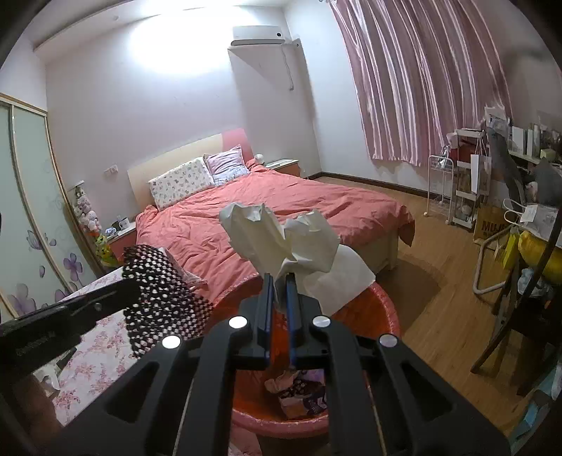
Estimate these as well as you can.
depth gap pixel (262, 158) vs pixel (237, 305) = 232 centimeters
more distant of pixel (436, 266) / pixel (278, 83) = pixel (278, 83)
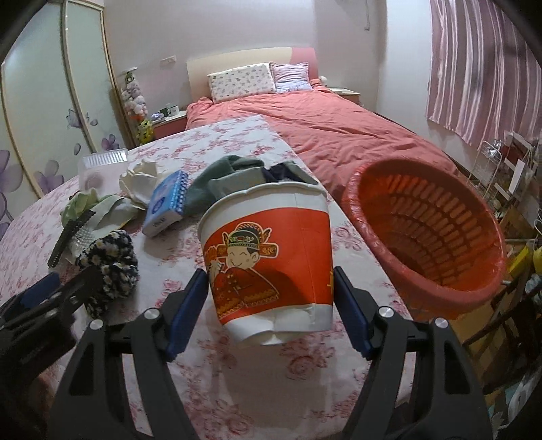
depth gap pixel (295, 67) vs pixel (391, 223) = 150 centimeters
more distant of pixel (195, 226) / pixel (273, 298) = pixel (195, 226)
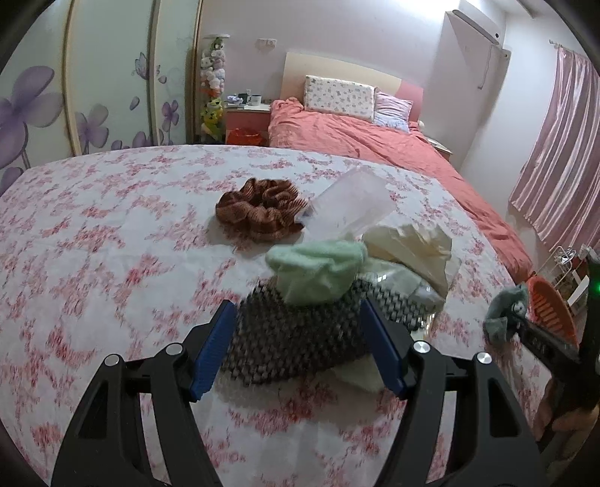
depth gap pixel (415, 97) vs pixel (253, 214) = 167 centimeters
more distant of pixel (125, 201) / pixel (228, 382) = pixel (125, 201)
